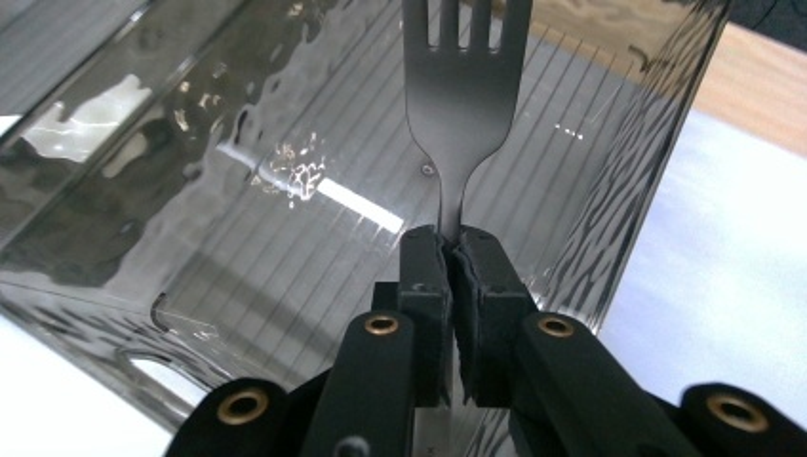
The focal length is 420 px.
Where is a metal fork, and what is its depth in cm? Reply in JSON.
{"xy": [463, 80], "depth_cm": 9.3}
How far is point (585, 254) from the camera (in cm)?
15.3
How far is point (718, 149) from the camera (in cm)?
20.8
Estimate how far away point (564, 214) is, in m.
0.199
